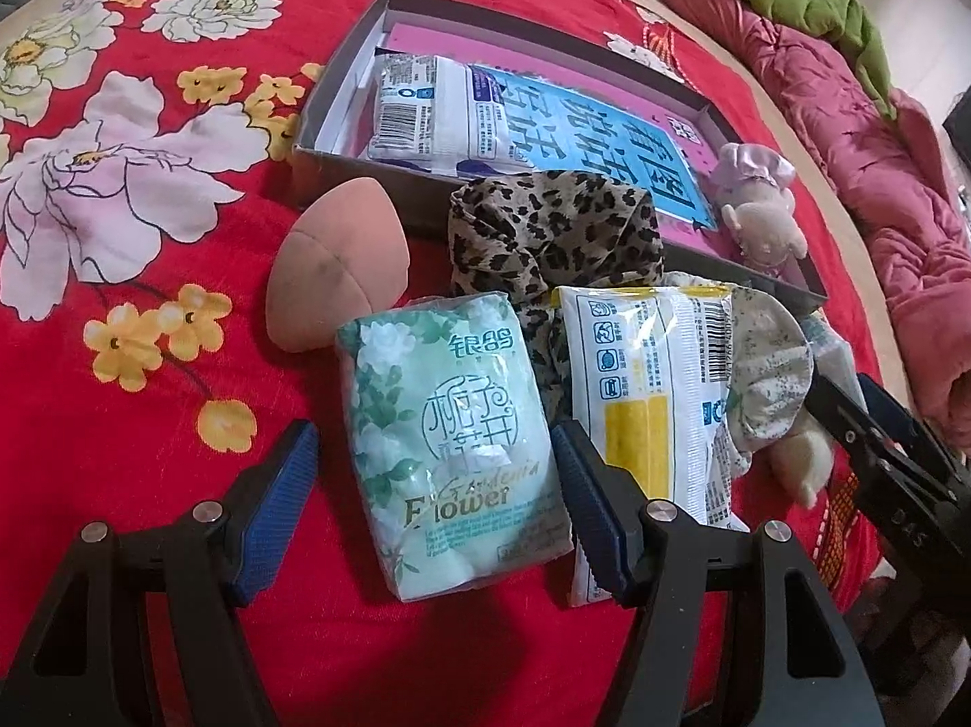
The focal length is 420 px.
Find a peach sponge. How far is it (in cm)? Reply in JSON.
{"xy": [334, 282], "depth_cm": 11.0}
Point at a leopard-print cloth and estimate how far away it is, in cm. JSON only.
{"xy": [557, 231], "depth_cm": 13.0}
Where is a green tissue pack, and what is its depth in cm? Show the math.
Location: (451, 450)
Endpoints: (353, 468), (545, 419)
Span in the image = sqrt((545 - 353)^2 + (468 - 419)^2) = 198 px
True span ≈ 5.0 cm
Distance from the camera = focal length * true span / span in the image = 420 * 5.0 / 198 = 10.6 cm
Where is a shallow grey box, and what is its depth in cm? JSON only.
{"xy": [338, 114], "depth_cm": 17.3}
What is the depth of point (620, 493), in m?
0.080
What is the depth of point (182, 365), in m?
0.110
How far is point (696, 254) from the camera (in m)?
0.153
